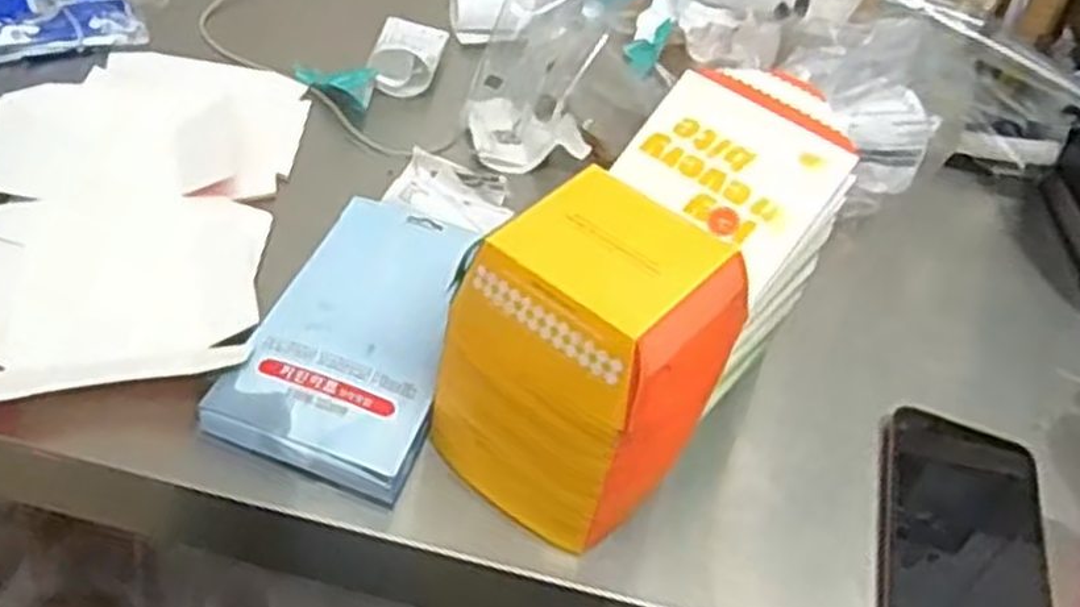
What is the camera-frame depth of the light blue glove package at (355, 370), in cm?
59.9
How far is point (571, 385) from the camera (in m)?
0.45
